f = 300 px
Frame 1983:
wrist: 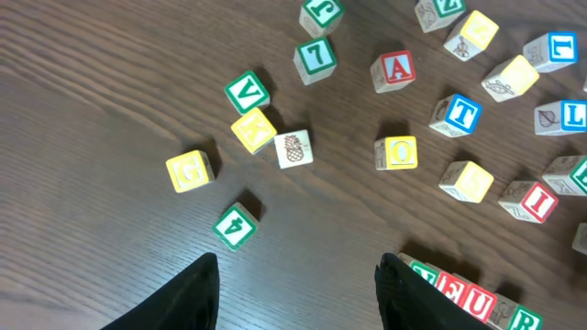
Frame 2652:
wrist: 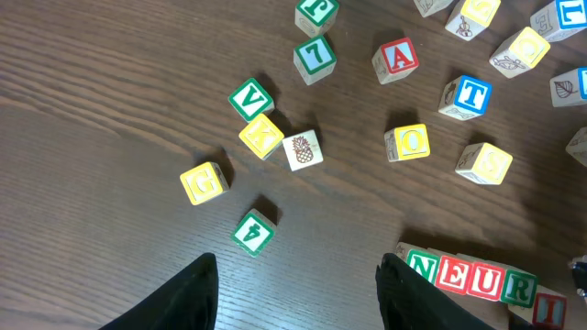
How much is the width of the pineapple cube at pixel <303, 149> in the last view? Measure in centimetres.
3.1 centimetres.
